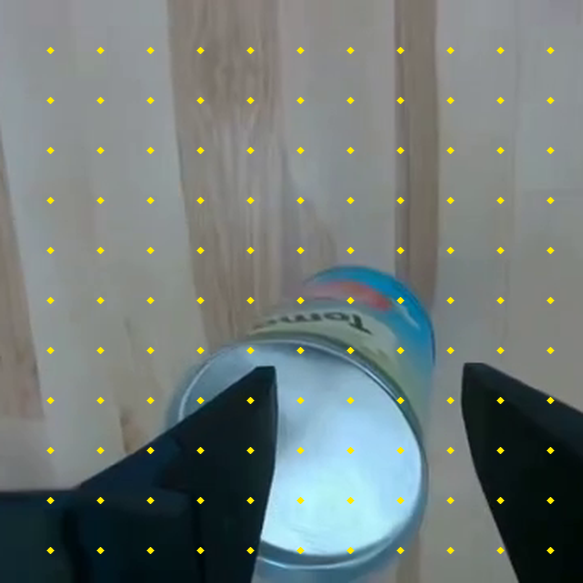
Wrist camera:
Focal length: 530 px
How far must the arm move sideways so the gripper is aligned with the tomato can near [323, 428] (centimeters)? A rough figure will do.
1 centimetre to the left or so.

